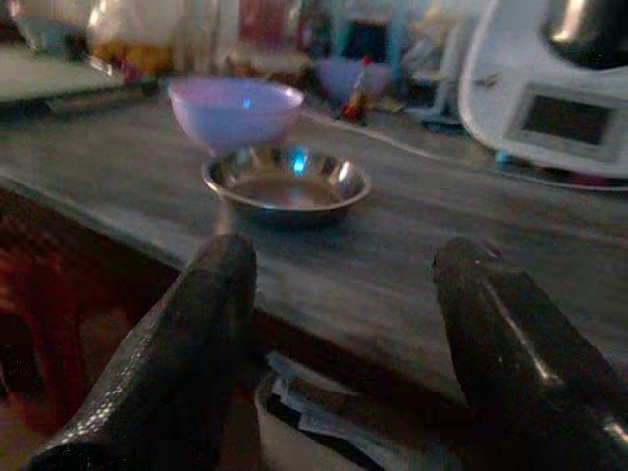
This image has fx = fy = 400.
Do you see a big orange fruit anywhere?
No
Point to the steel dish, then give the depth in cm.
(x=286, y=183), 33.5 centimeters
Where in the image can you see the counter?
(x=412, y=245)
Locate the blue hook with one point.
Not in view
